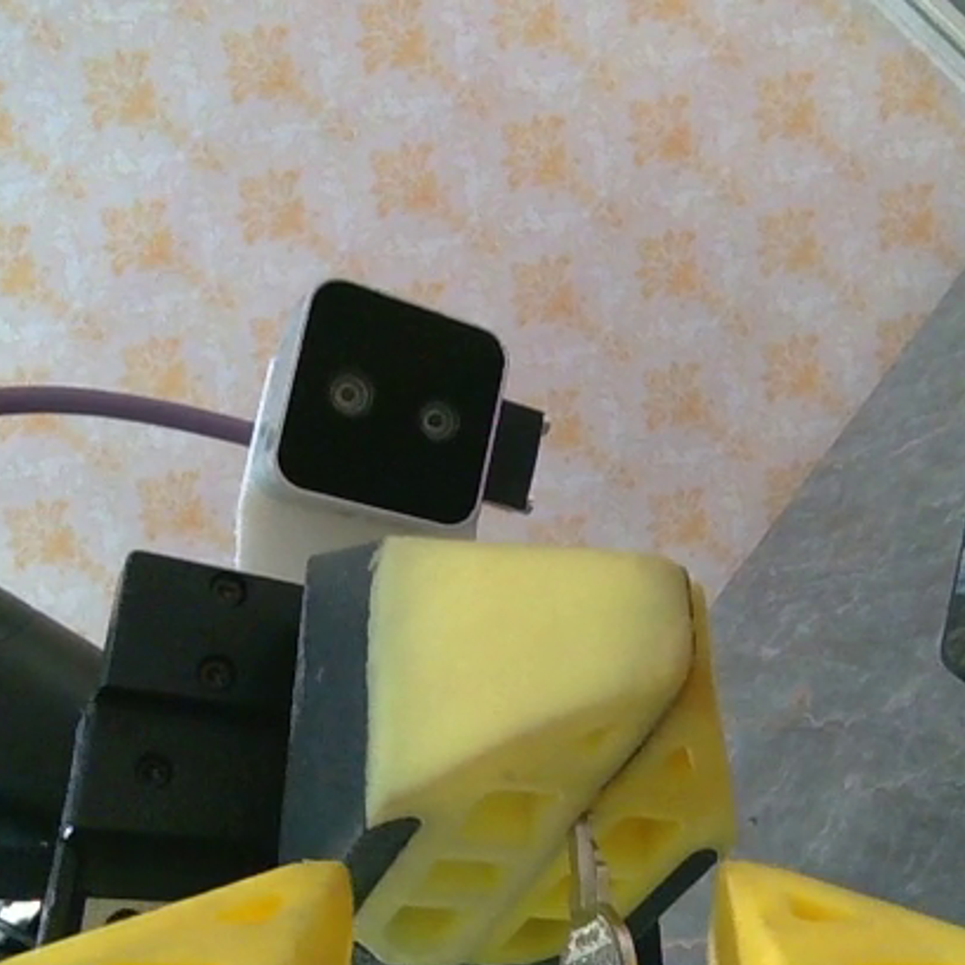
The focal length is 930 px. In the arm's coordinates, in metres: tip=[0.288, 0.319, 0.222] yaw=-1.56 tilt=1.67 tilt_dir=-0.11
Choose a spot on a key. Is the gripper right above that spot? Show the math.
Key: at (591, 959)
Where the gripper would land: (602, 950)
Error right in the picture ≈ -0.003 m
Error up in the picture ≈ 0.001 m
Picture right, in the arm's axes = (cos(yaw), sin(yaw)) = (cos(-1.56), sin(-1.56)) = (0.011, -1.000)
Picture up, in the arm's axes = (-sin(yaw), cos(yaw)) = (1.000, 0.011)
Move = error right * picture right + error up * picture up = -0.003 * (0.011, -1.000) + 0.001 * (1.000, 0.011) = (0.001, 0.003) m
New position = tip + move = (0.288, 0.319) + (0.001, 0.003) = (0.289, 0.322) m
Length of the move = sqrt(0.001^2 + 0.003^2) = 0.003 m
Lined up (within 0.02 m)? 0.003 < 0.02, so yes
